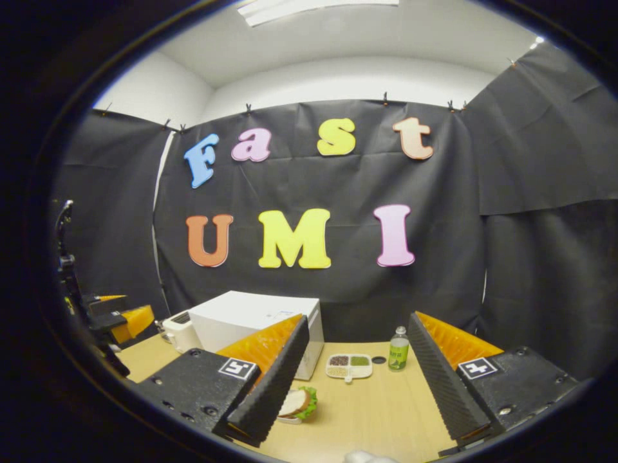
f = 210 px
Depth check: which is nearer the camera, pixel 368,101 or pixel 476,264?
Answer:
pixel 476,264
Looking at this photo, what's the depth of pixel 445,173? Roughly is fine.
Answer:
75 cm
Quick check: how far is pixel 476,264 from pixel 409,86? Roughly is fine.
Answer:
121 cm
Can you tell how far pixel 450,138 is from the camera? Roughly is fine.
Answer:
73 cm
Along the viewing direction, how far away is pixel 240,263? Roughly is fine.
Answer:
100 cm
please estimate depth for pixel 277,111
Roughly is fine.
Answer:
101 cm
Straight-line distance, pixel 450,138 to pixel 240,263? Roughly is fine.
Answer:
127 cm
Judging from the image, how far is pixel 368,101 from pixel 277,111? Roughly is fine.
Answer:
52 cm
